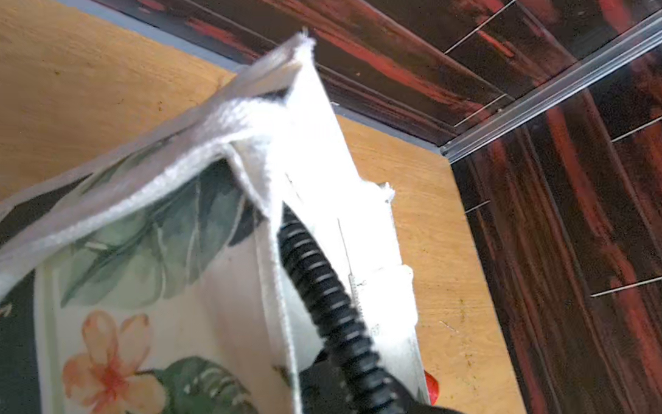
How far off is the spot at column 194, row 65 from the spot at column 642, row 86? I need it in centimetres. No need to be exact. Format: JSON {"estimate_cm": 71}
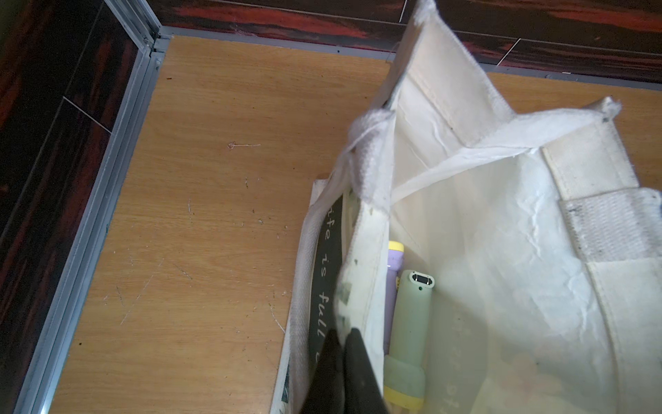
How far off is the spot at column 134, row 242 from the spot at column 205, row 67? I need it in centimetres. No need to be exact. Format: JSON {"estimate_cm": 29}
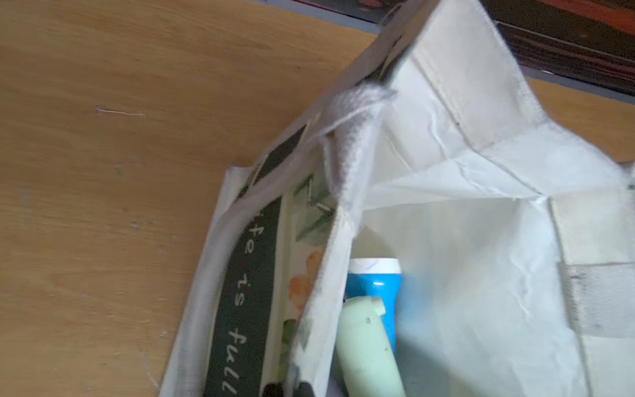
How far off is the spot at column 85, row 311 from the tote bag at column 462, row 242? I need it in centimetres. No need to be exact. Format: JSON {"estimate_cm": 31}
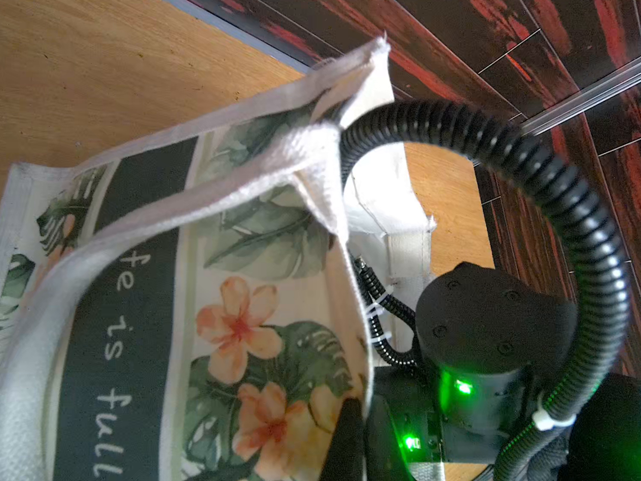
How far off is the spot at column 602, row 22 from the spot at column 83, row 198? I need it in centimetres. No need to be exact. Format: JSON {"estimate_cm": 73}
